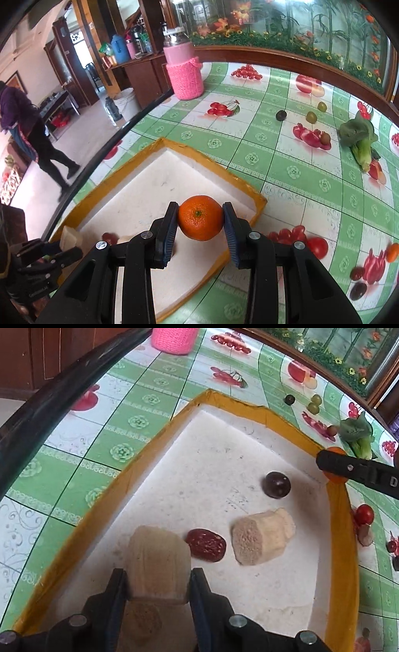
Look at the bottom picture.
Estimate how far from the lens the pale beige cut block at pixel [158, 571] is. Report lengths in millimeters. ~98 mm
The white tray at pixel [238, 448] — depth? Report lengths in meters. ~0.258 m
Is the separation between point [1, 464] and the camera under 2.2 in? no
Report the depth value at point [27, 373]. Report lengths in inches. ~39.0 in
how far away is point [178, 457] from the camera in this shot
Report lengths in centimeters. ~21.5 cm
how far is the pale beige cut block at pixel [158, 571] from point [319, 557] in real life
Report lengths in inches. ~7.2 in
